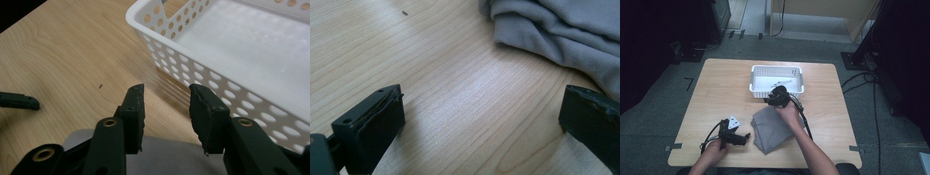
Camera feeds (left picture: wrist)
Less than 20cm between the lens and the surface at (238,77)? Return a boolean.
true
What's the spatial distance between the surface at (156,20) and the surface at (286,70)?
14.6cm
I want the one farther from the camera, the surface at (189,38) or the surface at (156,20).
the surface at (189,38)
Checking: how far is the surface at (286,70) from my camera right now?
16.5cm
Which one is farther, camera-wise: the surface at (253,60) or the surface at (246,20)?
the surface at (246,20)
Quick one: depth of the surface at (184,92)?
17.9cm
